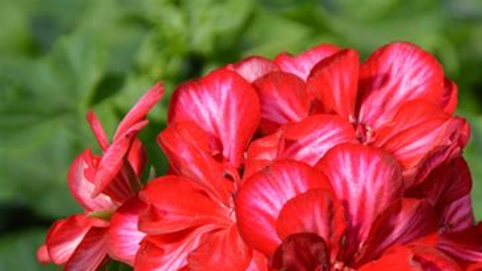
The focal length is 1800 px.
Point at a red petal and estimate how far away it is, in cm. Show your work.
Pixel: (361, 186)
Endpoints: (353, 254), (357, 145)
Span in pixels = sqrt((357 - 353)**2 + (254 - 145)**2) = 109 px
Real span ~ 2.0 cm
Distance from the camera = focal length * real span / span in pixels = 1800 * 2.0 / 109 = 33.0 cm
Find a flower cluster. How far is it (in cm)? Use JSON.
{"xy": [302, 222], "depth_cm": 32.1}
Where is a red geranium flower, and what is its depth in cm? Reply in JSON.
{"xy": [199, 209], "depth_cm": 34.2}
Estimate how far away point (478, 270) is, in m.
0.343
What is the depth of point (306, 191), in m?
0.320
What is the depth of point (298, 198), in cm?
31.8
